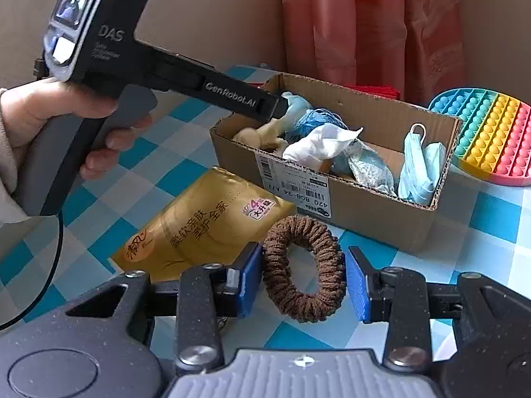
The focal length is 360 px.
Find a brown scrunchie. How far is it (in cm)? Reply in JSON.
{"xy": [304, 231], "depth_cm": 14.4}
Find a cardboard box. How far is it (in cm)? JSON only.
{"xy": [391, 221], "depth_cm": 29.0}
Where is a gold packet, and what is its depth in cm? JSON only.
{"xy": [222, 212], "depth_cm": 27.8}
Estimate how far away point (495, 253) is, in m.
0.301
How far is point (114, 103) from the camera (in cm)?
17.4
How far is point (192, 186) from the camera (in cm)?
30.3
